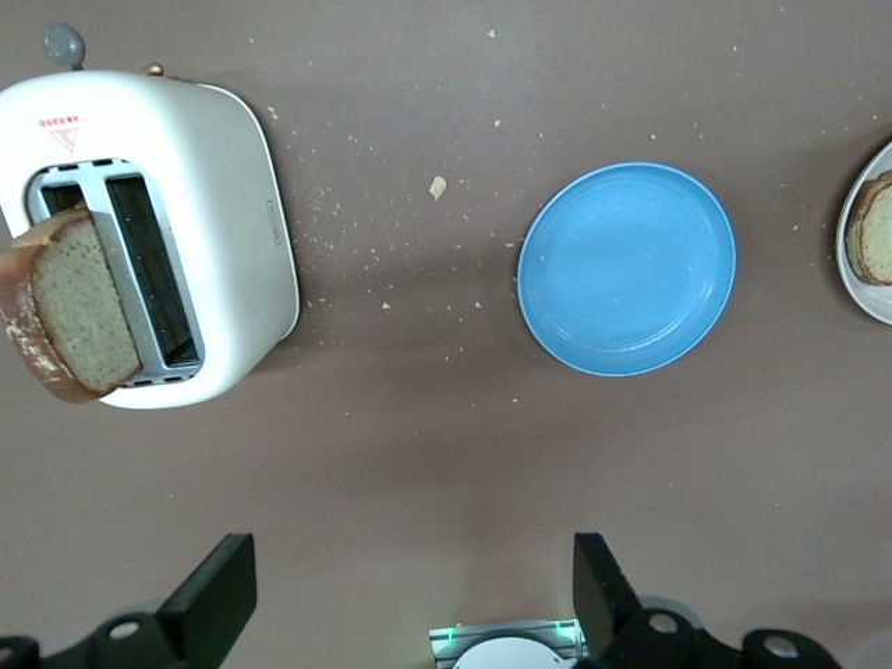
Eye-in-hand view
Would swinging the camera left bring the toaster closer to the middle of the image? Answer: Yes.
If each half of the frame held a separate inventory, which half's inventory, left or right, would contain the toaster? Answer: Left.
